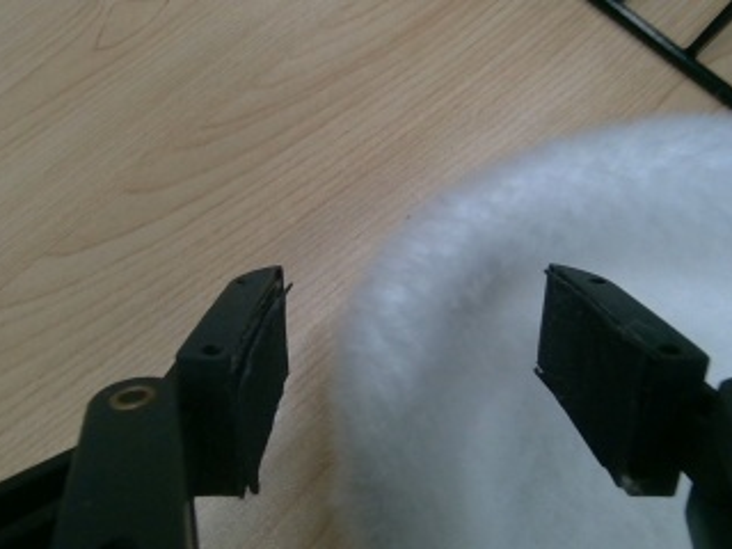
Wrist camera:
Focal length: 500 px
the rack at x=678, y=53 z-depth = 0.164 m
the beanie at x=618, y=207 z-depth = 0.152 m
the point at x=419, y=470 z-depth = 0.133 m
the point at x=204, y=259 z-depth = 0.148 m
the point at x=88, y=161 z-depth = 0.157 m
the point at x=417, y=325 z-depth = 0.143 m
